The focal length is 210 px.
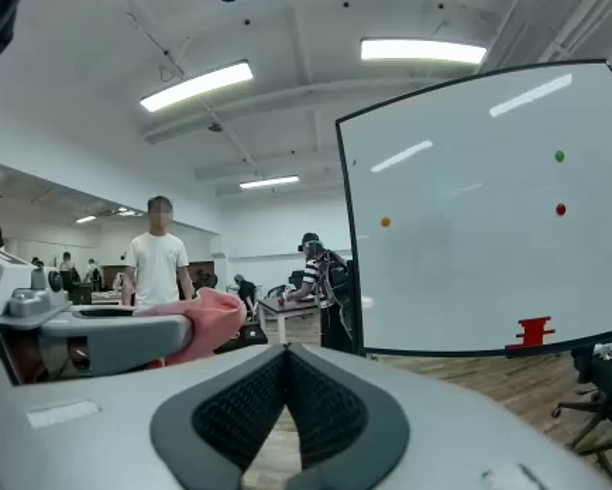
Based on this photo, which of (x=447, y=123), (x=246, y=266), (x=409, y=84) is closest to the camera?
(x=447, y=123)

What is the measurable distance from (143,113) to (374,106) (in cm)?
356.2

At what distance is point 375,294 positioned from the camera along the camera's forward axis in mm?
696

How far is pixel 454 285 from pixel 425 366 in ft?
6.561

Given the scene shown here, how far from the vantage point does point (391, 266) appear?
2.213ft

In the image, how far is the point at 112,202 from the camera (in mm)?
2436

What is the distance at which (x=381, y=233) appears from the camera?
0.695 m

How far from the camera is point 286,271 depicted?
17.328ft

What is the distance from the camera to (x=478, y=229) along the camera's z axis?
0.540 metres

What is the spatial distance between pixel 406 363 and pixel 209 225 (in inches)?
194.38

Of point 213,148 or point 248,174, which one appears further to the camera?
point 248,174

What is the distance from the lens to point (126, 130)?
2464mm

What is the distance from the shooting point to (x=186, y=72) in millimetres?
1930

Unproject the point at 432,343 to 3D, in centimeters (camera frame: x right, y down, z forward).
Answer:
(40.1, 31.0, 59.5)

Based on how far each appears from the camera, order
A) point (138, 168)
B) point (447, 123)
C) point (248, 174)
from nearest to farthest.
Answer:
point (447, 123), point (138, 168), point (248, 174)

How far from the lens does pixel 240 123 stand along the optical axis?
3.084m

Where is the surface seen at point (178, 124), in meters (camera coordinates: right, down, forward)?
(-2.044, -1.960, 2.822)

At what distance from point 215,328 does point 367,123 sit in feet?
2.741

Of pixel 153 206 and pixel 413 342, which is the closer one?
pixel 413 342

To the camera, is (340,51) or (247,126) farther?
(247,126)

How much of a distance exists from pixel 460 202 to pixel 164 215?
183.0cm

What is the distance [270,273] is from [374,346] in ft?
15.615

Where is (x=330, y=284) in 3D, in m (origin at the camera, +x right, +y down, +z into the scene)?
(0.200, 0.318, 1.701)
